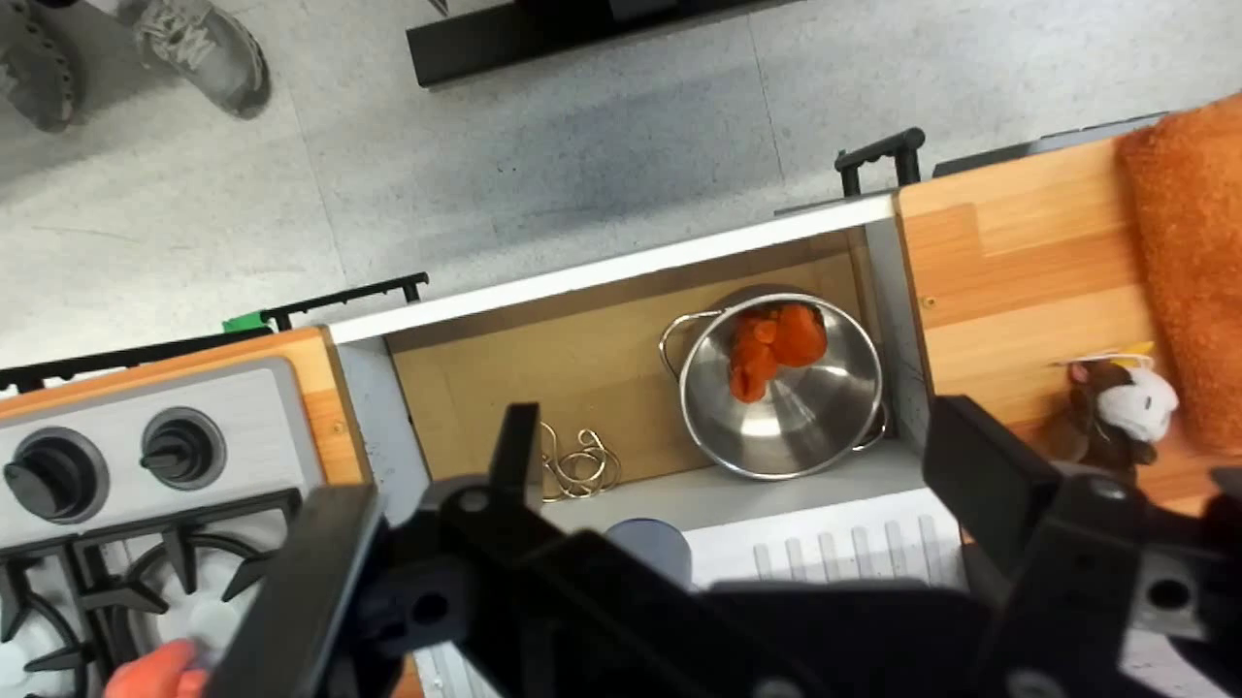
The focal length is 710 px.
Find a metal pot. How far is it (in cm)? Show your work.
Position in the image: (778, 437)
Endpoints: (682, 415), (874, 347)
Size in pixels = √((874 - 682)² + (415 - 347)²) = 204 px
Real size ≈ 12.4 cm
Distance = focal length × real size / size in pixels = 710 × 12.4 / 204 = 43.2 cm
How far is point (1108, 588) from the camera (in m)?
0.090
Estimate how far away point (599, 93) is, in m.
0.914
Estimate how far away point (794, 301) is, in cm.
43.9
